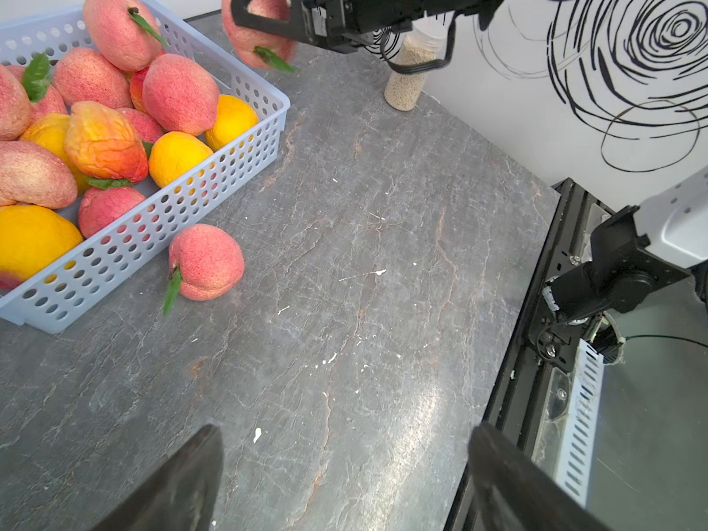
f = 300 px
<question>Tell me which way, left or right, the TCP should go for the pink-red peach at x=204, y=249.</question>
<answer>Left</answer>
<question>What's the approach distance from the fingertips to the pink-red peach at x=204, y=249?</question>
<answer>19.4 centimetres</answer>
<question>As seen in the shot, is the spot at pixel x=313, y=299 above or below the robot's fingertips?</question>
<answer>Above</answer>
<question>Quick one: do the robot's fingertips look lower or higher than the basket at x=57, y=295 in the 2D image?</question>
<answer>Lower</answer>
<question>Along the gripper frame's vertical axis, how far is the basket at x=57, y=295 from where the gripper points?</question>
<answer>Down by 3.8 centimetres</answer>
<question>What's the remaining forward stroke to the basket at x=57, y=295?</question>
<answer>14.1 centimetres</answer>
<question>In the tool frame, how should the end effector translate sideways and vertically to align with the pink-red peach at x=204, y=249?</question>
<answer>Left by 13.2 centimetres, down by 2.4 centimetres</answer>
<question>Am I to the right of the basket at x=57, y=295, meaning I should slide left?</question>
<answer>Yes</answer>
